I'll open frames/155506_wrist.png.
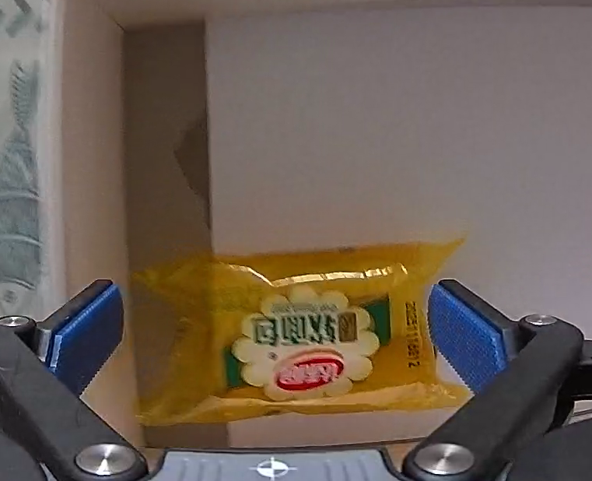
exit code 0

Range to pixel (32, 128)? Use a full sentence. Measured from the camera, pixel (32, 128) is 21.8cm away.
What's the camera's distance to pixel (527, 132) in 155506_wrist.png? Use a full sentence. Pixel (527, 132) in 155506_wrist.png is at a depth of 20.2cm.
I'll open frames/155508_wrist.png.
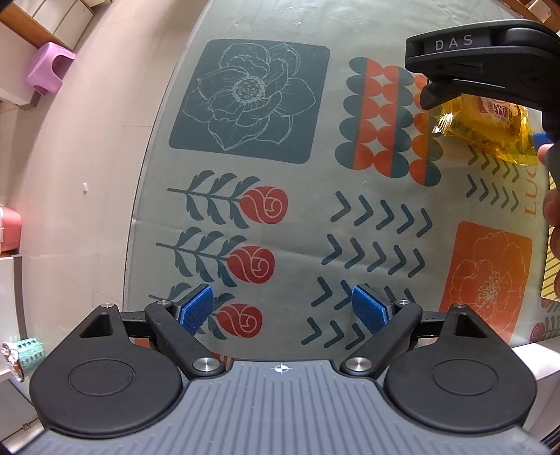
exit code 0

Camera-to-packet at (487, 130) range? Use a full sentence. The camera is separated from the packet at (487, 130) by 13.2cm.
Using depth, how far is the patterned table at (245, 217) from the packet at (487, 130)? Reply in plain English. Straight-line distance, the patterned table at (245, 217) to the packet at (487, 130): 18.0cm.
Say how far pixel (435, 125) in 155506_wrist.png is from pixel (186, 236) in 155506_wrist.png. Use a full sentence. The distance of pixel (435, 125) in 155506_wrist.png from pixel (186, 236) in 155506_wrist.png is about 9.9cm.
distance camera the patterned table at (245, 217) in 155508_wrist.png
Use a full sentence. The patterned table at (245, 217) in 155508_wrist.png is at a depth of 16.3cm.
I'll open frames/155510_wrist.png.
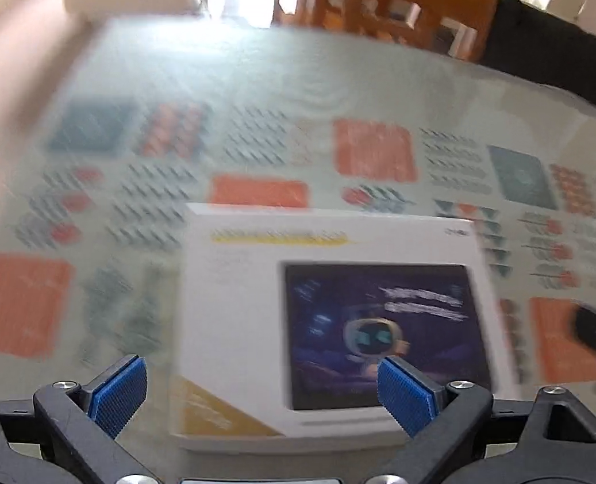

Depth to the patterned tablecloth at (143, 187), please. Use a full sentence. From the viewpoint of this photo, the patterned tablecloth at (143, 187) is 43.1cm away.
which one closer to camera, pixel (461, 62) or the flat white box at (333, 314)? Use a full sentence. Of the two, pixel (461, 62) and the flat white box at (333, 314), the one nearest the camera is the flat white box at (333, 314).
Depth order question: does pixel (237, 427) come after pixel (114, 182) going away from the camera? no
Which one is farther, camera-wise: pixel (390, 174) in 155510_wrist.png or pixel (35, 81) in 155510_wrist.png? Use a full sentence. Of pixel (390, 174) in 155510_wrist.png and pixel (35, 81) in 155510_wrist.png, the one with the larger depth is pixel (35, 81) in 155510_wrist.png.
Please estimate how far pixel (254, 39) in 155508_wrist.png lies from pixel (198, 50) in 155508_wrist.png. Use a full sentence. As the crow flies, pixel (254, 39) in 155508_wrist.png to pixel (198, 50) in 155508_wrist.png is 4.6cm.
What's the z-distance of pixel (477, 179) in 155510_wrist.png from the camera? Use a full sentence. The camera sees pixel (477, 179) in 155510_wrist.png at a depth of 52.4cm.
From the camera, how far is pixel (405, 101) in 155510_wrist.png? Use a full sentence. Pixel (405, 101) in 155510_wrist.png appears at a camera distance of 58.8cm.
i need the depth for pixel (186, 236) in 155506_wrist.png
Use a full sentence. The camera's distance to pixel (186, 236) in 155506_wrist.png comes out to 21.0cm.
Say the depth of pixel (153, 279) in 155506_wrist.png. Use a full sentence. The camera's distance to pixel (153, 279) in 155506_wrist.png comes out to 21.0cm.
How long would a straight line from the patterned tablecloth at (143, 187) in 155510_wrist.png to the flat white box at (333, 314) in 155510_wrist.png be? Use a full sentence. In the real scene, the patterned tablecloth at (143, 187) in 155510_wrist.png and the flat white box at (333, 314) in 155510_wrist.png are separated by 25.1cm, point to point.
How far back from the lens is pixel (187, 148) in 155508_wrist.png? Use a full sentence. In camera coordinates, pixel (187, 148) in 155508_wrist.png has a depth of 16.6cm.
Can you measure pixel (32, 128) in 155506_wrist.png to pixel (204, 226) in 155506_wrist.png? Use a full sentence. The actual distance between pixel (32, 128) in 155506_wrist.png and pixel (204, 226) in 155506_wrist.png is close to 8.5cm.
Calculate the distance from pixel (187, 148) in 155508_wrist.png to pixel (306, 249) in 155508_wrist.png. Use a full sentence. The direct distance between pixel (187, 148) in 155508_wrist.png and pixel (306, 249) in 155508_wrist.png works out to 10.5cm.
